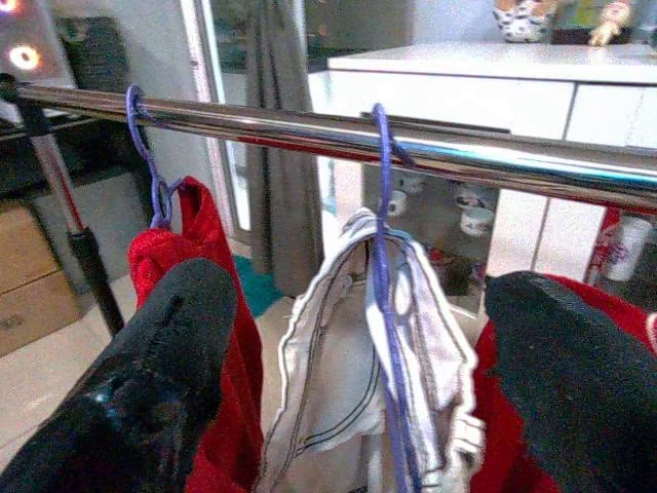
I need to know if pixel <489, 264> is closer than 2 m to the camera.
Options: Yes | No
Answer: Yes
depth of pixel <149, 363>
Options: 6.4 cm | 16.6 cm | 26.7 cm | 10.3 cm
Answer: 6.4 cm
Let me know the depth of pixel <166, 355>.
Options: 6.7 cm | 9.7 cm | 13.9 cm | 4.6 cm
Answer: 6.7 cm
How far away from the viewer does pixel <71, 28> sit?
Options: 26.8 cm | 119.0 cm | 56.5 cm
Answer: 119.0 cm
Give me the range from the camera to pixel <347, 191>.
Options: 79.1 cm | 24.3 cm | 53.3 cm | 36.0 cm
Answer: 79.1 cm
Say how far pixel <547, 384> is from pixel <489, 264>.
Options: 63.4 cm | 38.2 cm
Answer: 63.4 cm
